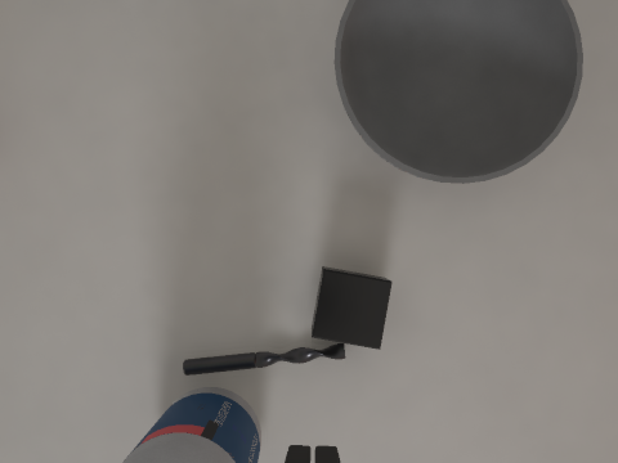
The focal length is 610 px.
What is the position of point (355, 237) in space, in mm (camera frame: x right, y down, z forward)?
(28, 3, 363)

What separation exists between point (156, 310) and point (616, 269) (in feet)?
0.898

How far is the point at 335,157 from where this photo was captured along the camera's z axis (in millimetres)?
364

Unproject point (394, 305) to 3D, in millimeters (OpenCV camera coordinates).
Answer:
(51, 44, 363)

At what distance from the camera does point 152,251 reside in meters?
0.363

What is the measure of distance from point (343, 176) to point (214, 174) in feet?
0.251

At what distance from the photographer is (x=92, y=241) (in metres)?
0.363

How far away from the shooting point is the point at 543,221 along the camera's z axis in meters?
0.364

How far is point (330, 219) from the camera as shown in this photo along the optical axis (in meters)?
0.364

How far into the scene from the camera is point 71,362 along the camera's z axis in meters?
0.362

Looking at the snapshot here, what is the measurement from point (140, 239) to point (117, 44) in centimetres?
11.7

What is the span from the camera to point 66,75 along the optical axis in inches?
14.37

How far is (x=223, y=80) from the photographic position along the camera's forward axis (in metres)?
0.365

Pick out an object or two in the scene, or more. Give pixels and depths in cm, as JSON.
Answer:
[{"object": "cube", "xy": [350, 308], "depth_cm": 32.6}, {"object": "bowl", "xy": [458, 81], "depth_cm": 36.1}]

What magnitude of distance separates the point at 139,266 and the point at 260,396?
0.105 m
